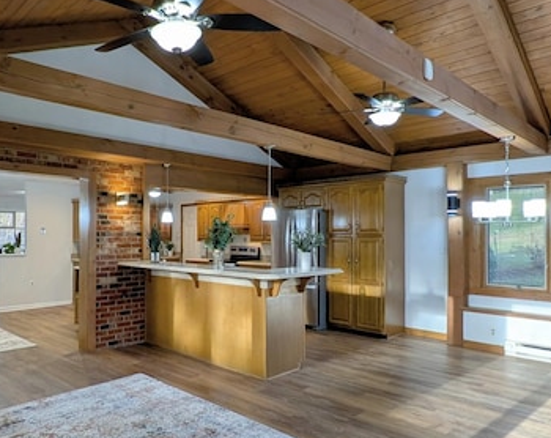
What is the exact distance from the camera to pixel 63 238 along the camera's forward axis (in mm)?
9553

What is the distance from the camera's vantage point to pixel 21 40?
445 centimetres

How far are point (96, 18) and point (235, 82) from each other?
6.69 feet

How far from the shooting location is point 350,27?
2578mm

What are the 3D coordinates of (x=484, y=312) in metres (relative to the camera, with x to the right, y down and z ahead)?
(2.70, 1.23, 5.76)

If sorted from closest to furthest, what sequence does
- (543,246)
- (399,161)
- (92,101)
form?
1. (92,101)
2. (543,246)
3. (399,161)

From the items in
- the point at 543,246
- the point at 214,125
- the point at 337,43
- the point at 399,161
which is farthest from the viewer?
the point at 399,161

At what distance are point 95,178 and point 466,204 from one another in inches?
194

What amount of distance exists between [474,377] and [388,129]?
11.5 feet

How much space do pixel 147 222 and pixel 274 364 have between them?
2.85 metres

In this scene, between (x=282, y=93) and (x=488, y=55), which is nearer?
(x=488, y=55)

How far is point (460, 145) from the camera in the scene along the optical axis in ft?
20.2

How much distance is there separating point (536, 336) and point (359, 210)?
2.74 metres

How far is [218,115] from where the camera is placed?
4679 mm

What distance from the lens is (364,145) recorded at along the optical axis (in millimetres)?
6855

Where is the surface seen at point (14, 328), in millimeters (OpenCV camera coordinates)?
(-4129, 1750, 6998)

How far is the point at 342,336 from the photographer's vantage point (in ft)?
21.2

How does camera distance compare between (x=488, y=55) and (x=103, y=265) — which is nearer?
(x=488, y=55)

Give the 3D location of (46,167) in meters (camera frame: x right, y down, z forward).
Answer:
(-2.74, -0.60, 5.39)

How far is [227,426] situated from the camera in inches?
131

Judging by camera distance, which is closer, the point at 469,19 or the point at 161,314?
the point at 469,19

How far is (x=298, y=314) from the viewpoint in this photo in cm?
494

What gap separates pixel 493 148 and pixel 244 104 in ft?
11.5
